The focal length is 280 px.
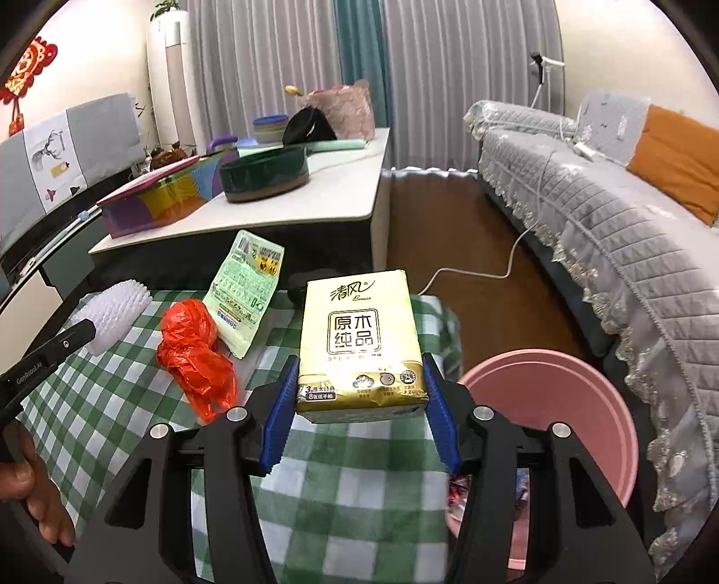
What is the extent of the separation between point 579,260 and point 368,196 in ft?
1.931

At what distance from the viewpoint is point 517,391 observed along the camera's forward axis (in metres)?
0.299

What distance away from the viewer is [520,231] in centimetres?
94.7

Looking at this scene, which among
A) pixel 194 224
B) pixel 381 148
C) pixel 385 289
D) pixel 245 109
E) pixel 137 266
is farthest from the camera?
pixel 245 109

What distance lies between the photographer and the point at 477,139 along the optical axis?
4.126 ft

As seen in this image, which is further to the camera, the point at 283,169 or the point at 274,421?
the point at 283,169

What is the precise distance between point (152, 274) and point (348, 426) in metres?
0.401

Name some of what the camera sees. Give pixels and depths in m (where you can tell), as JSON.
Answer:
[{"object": "green wrapper", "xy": [245, 287], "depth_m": 0.280}, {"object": "gold tissue pack", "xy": [362, 346], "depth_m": 0.113}, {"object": "pink bin", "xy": [553, 404], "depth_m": 0.282}, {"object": "green-checked counter", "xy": [113, 404]}, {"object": "crumpled red bag", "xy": [196, 355], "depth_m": 0.206}]

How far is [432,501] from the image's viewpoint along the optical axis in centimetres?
14.8

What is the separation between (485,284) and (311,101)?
2.543ft

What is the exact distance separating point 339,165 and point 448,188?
1307 millimetres

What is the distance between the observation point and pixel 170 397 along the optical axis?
0.750 feet

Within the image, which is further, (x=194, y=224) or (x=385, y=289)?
(x=194, y=224)

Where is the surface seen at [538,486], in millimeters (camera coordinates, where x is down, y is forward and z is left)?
(54, 51, -50)

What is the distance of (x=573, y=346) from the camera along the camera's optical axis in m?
0.569

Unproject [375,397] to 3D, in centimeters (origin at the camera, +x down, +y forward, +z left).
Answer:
(3.8, 9.8, -0.6)

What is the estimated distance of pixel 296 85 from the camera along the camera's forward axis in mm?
1551

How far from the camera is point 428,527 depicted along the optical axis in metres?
0.133
